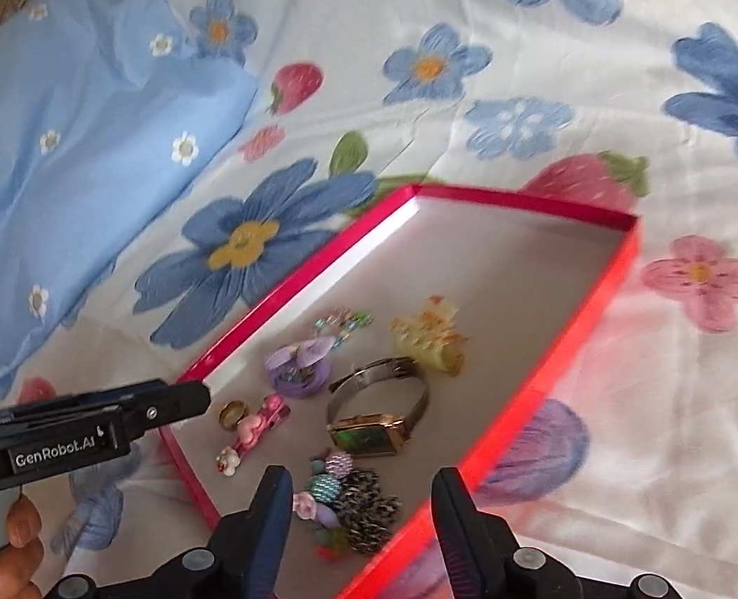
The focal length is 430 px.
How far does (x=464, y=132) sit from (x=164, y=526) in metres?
0.438

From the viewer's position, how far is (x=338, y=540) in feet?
0.545

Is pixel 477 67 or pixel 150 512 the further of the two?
pixel 477 67

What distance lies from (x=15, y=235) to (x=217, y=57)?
463 mm

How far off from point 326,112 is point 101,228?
36.2 cm

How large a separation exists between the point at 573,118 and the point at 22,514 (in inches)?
20.15

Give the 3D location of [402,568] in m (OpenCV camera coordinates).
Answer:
(0.015, 0.108, 0.151)

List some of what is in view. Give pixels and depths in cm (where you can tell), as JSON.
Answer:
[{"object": "blue pillow", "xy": [67, 144], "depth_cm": 60.6}, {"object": "watch", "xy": [377, 411]}]

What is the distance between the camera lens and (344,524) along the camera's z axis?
170 millimetres

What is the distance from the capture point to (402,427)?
7.84 inches

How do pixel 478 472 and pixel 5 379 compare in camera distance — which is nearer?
pixel 478 472

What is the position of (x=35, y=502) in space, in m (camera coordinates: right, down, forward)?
(-0.315, 0.176, 0.282)

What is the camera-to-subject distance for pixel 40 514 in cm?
27.0

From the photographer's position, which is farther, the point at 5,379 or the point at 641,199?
the point at 5,379

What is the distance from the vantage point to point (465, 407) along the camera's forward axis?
21.1 centimetres

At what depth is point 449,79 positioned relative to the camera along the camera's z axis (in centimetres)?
47.7

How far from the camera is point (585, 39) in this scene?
0.388 metres

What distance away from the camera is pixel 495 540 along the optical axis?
78 mm
